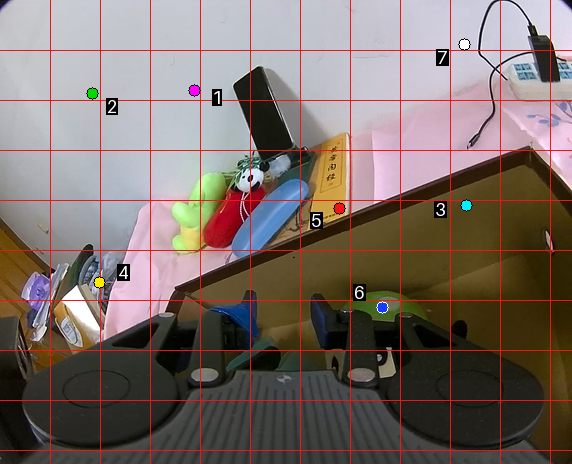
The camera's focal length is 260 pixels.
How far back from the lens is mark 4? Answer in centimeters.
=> About 63.6 cm.
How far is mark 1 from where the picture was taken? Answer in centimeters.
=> Somewhere near 43.8 cm.
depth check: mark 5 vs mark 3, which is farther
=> Mark 5, it's more distant.
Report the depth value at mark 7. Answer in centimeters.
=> 27.0 cm from the camera.
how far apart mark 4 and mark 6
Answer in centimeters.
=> approx 78.6 cm
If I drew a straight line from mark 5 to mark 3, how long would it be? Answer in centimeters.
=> I'd say 19.7 cm.
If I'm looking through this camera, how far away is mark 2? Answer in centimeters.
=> It's 45.1 cm away.
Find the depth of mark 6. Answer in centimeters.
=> I'd say 14.8 cm.
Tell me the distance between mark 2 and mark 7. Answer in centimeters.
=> They're about 77.9 cm apart.
